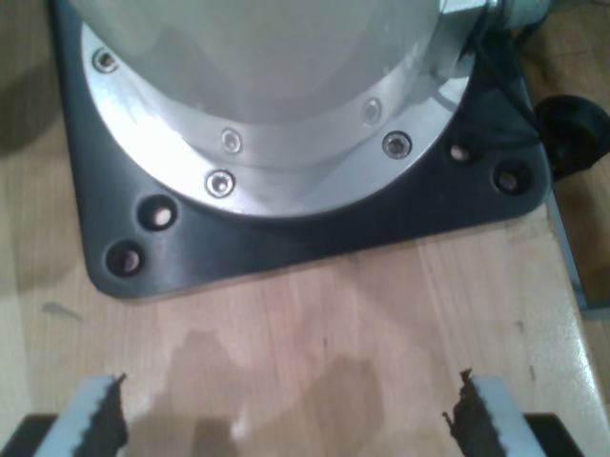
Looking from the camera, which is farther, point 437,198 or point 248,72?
point 437,198

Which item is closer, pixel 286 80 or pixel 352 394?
pixel 286 80

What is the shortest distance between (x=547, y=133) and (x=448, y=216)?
39 mm

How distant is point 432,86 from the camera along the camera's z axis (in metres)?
0.174

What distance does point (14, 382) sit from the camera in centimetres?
18.0

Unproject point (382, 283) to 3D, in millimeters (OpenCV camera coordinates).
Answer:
(24, 16, 181)

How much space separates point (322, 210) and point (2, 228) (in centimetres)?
10.4

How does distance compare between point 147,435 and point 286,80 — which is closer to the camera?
point 286,80

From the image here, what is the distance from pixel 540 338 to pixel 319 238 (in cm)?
7.3

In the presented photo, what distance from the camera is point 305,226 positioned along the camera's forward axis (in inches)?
7.12

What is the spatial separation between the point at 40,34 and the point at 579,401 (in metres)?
0.209

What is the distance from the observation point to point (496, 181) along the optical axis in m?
0.182

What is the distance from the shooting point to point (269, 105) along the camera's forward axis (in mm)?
136

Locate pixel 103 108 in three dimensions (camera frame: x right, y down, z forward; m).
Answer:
(-0.061, -0.038, 0.177)

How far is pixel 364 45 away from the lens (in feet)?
0.401

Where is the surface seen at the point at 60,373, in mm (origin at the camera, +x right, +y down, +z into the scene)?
(-75, 43, 180)

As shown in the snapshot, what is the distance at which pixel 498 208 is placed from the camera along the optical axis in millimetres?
180

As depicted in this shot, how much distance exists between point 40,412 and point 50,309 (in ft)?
0.102

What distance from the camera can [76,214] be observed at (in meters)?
0.188

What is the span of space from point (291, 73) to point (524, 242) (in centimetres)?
10.0

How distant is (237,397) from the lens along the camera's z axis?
177mm
